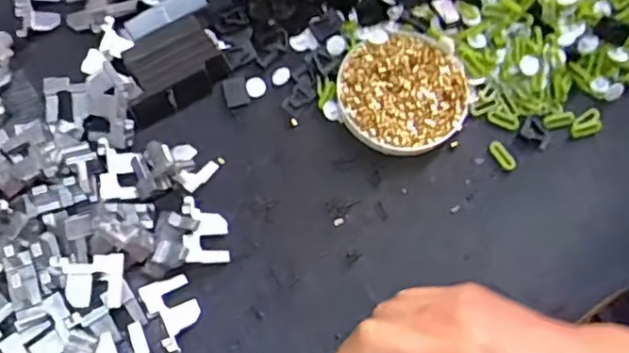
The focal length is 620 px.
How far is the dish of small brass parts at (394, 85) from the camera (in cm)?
37.0
